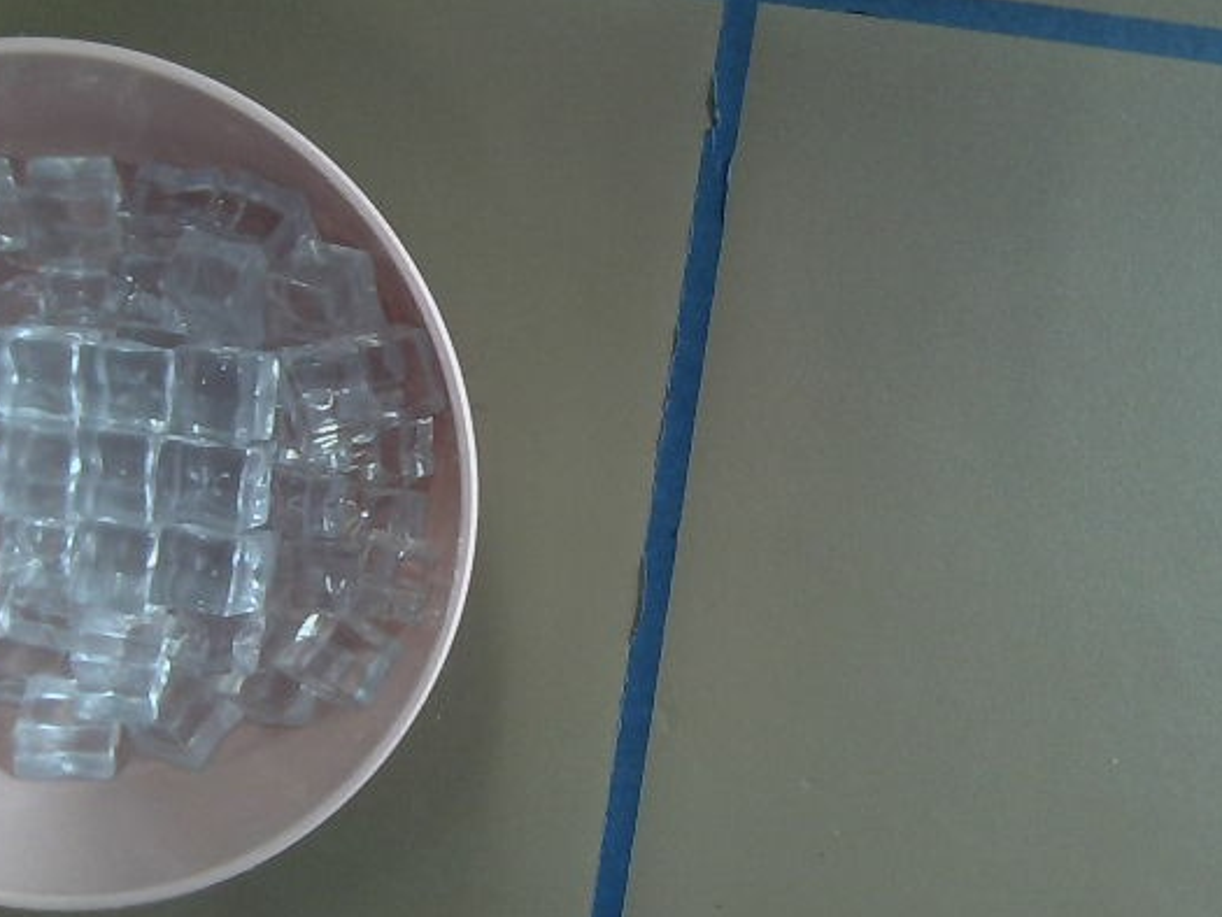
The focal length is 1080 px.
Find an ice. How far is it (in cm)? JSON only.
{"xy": [66, 736], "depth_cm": 29.5}
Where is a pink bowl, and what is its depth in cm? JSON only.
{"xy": [154, 834], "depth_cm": 28.0}
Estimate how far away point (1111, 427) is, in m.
0.33
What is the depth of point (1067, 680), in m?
0.34
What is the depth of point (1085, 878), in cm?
34.4
